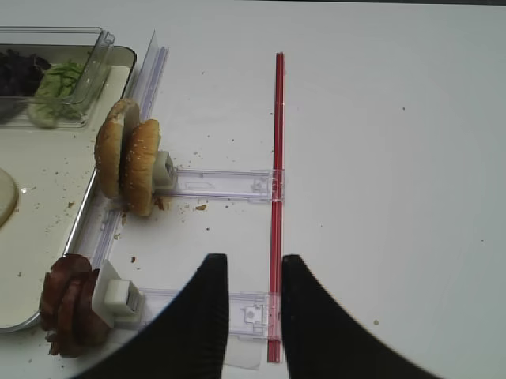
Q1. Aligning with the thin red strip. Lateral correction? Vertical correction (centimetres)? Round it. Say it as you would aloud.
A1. Right by two centimetres; down by seventeen centimetres

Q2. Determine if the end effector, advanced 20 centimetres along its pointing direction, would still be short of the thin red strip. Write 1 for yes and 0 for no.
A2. 0

